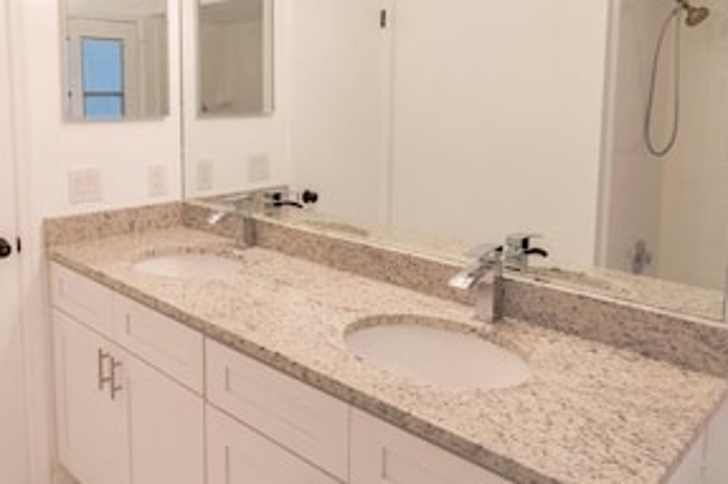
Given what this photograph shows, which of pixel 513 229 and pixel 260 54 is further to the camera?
pixel 260 54

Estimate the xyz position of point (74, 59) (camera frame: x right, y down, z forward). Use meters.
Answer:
(-0.97, -0.61, 1.93)

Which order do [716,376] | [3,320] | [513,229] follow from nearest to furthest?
1. [716,376]
2. [513,229]
3. [3,320]

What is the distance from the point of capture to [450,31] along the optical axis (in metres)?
1.64

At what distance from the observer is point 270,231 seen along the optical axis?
6.94 ft

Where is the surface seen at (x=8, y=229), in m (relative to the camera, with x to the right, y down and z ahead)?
(-1.15, -0.05, 1.92)

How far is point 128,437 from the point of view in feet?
5.95

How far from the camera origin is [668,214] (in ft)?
4.51

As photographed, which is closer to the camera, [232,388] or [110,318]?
[232,388]

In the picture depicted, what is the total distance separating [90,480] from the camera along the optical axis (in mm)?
2038

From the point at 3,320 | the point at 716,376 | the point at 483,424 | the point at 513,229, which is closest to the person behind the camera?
the point at 483,424

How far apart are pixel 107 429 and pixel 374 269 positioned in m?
0.93

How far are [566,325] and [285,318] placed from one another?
2.05ft

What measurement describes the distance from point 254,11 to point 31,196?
0.96 meters

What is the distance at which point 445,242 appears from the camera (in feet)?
5.73

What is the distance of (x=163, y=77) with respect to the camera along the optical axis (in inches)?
86.5

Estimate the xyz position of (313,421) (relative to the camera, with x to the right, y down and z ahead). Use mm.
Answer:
(-111, 334, 1272)

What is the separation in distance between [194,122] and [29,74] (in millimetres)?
605

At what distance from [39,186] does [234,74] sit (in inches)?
29.7

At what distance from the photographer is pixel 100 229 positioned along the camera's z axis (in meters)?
2.13

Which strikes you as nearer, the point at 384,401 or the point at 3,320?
the point at 384,401

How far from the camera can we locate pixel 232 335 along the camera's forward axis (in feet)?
4.51

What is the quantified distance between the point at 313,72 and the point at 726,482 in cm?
143
